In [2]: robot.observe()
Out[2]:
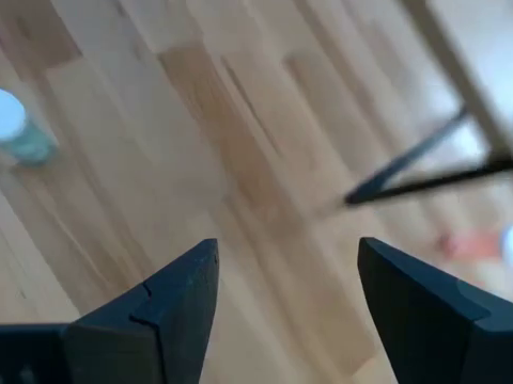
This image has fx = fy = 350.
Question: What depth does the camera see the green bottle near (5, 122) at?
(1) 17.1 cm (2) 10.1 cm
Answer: 1

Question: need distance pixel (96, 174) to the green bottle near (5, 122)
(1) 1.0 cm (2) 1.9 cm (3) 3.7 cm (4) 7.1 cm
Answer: 4

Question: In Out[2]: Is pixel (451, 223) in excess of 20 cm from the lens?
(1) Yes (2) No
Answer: 1

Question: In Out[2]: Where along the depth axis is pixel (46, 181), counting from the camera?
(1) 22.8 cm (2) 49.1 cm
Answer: 1

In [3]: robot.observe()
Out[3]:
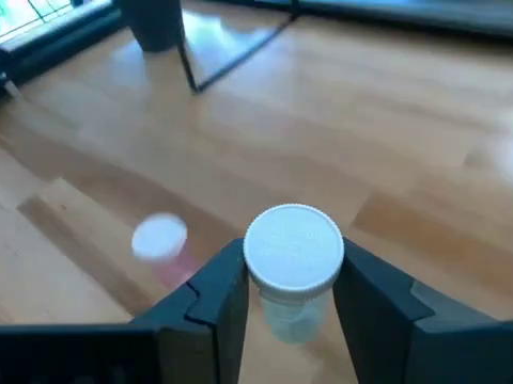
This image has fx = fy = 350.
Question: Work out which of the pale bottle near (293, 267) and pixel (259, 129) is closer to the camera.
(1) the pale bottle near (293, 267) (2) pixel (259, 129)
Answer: 1

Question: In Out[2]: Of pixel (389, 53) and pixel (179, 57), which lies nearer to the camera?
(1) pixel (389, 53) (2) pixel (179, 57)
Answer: 2

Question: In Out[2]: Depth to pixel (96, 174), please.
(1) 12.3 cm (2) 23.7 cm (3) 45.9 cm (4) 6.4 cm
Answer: 2

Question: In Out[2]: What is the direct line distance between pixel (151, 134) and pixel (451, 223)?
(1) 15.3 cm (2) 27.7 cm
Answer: 2

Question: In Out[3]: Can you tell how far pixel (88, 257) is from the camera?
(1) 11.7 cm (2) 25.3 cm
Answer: 2

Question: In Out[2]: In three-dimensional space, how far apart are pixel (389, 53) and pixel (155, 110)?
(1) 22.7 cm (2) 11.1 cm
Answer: 1

